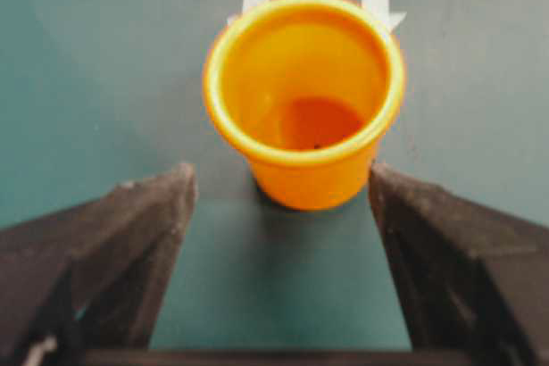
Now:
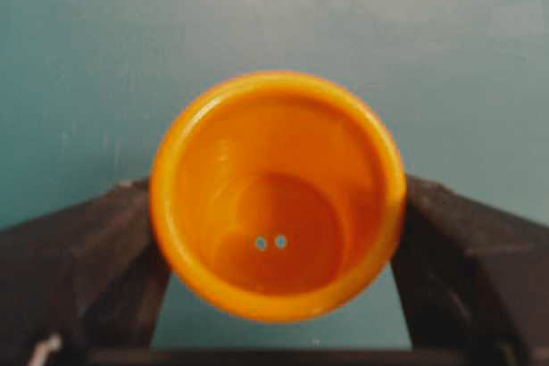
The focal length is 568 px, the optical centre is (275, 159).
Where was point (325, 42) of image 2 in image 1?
hidden
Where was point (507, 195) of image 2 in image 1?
out of view
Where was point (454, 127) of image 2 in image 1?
out of view
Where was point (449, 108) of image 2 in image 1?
out of view
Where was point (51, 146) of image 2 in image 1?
out of view
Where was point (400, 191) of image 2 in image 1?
moved
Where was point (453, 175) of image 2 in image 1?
out of view
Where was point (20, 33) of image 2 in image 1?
out of view
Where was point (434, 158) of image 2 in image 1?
out of view
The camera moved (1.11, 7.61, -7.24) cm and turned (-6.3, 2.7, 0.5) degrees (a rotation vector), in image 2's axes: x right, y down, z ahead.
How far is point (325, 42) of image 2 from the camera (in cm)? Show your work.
Match in image 1: hidden, so can't triangulate
Depth ≈ 25.9 cm
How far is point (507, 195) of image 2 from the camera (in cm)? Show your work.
Match in image 1: out of view, so can't triangulate
Depth ≈ 23.9 cm
